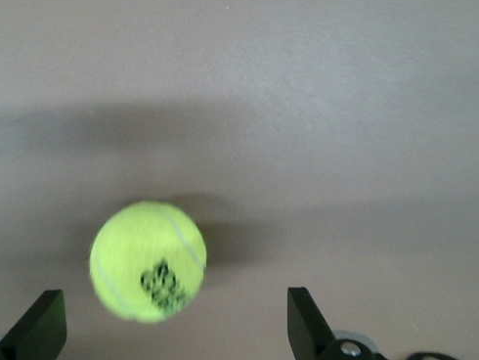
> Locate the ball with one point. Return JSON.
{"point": [148, 260]}
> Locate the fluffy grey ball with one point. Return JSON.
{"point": null}
